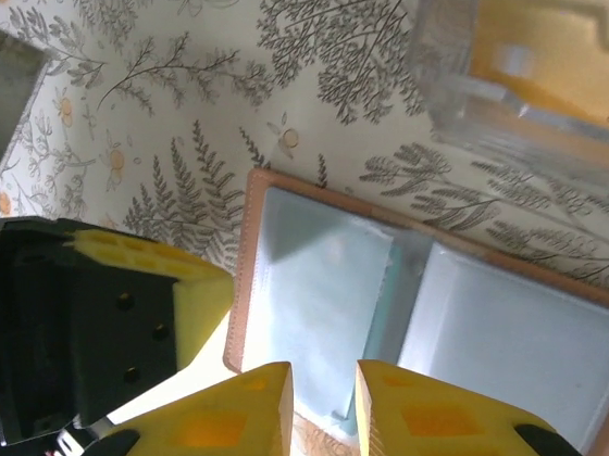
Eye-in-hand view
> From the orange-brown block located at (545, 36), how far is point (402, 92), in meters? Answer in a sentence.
Point (402, 92) lies at a distance from the orange-brown block located at (545, 36) of about 0.058 m.
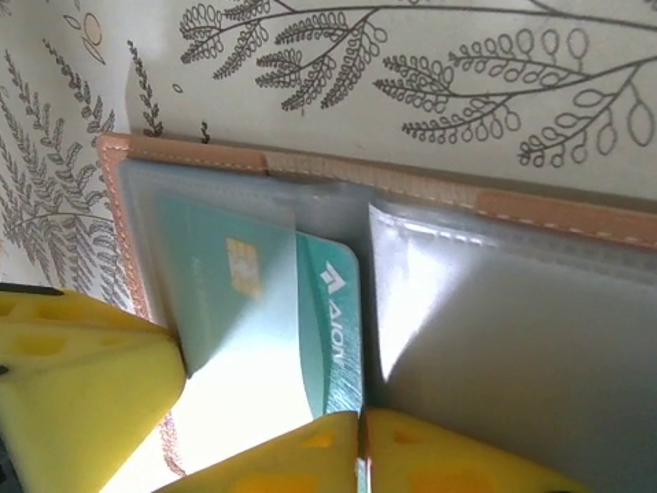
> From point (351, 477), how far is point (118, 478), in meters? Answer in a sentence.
Point (118, 478) lies at a distance from point (351, 477) of about 0.205 m.
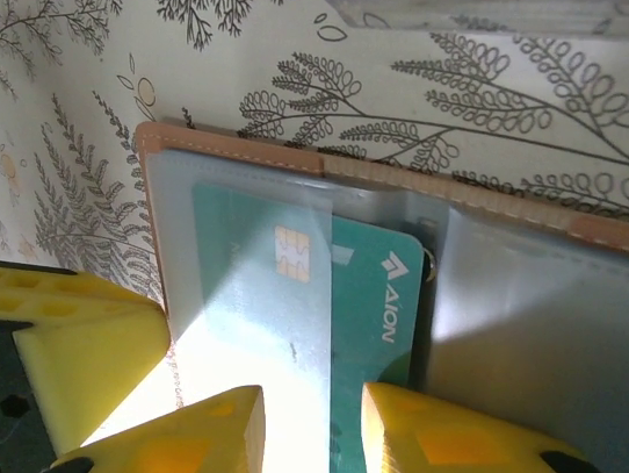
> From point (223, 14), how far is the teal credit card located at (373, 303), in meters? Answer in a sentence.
The teal credit card located at (373, 303) lies at a distance from point (223, 14) of about 0.067 m.
